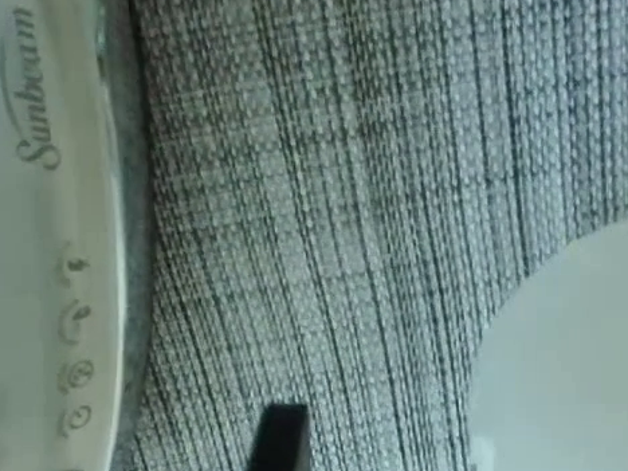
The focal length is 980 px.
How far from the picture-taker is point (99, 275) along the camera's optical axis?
207 millimetres

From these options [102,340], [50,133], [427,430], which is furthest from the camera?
[427,430]

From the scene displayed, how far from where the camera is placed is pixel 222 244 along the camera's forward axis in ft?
0.812

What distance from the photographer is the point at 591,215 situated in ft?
0.806

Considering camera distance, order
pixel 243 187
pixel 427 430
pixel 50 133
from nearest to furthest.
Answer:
pixel 50 133, pixel 243 187, pixel 427 430

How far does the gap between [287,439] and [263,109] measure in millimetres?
109

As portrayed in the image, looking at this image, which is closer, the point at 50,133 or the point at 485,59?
the point at 50,133

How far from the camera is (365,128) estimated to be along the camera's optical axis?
23.5 centimetres

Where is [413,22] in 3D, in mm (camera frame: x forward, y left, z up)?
(224, -23, 48)

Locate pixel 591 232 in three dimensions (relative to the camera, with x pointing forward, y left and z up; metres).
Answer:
(0.248, -0.071, 0.001)

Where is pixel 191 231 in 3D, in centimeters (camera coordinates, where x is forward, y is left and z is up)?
(24.6, 3.0, 0.1)

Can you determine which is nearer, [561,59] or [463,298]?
[561,59]

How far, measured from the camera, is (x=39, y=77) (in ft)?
0.610

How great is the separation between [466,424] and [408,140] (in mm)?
87

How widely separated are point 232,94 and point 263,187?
0.078 feet

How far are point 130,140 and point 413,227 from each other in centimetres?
7.4

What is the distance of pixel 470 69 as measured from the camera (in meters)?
0.229

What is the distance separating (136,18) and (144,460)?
122 millimetres

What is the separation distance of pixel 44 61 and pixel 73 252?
0.039 meters

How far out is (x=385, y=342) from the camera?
0.856 feet

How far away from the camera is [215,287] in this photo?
25.2 centimetres

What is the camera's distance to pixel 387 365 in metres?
0.264

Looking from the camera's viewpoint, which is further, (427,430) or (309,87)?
(427,430)
